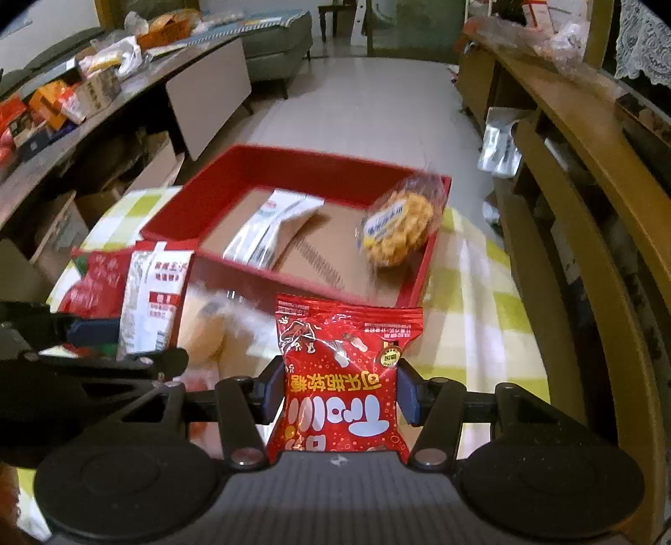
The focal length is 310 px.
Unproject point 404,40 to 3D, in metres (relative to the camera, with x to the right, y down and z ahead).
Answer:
(0.476, -1.813, 1.685)

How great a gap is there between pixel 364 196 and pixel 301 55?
1545 mm

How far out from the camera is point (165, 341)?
160mm

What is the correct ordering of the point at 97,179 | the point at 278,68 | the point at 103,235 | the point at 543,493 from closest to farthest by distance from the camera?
1. the point at 543,493
2. the point at 103,235
3. the point at 97,179
4. the point at 278,68

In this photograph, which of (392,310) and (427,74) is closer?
(392,310)

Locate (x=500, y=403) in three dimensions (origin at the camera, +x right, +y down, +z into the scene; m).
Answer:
(0.044, 0.031, 0.074)

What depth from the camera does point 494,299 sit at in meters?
0.316

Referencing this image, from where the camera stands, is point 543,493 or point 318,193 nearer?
point 543,493

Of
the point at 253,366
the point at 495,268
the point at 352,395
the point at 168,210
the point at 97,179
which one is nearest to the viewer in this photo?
the point at 352,395

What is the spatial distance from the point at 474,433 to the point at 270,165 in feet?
1.236

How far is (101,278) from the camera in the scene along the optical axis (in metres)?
0.256

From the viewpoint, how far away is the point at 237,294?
0.921ft

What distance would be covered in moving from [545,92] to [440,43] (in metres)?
1.919

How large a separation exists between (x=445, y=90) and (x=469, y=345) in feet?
5.213

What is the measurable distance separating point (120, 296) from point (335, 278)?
0.228m

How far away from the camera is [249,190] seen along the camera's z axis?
0.412m

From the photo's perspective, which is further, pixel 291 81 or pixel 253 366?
pixel 291 81

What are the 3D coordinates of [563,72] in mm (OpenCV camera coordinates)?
(537, -522, 457)

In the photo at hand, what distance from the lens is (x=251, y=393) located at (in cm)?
9.6

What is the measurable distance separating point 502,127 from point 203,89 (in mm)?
875

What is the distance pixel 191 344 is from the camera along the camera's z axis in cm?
23.6

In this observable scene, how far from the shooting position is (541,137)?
41.9 cm

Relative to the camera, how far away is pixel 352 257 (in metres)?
0.326
